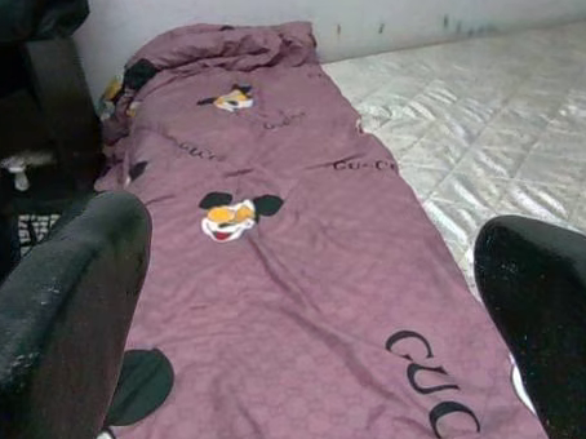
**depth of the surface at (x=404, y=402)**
473 millimetres

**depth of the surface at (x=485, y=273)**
101 millimetres

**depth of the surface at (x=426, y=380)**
491 millimetres

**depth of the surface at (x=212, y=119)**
1077 millimetres

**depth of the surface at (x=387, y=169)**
849 millimetres

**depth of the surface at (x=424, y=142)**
958 millimetres

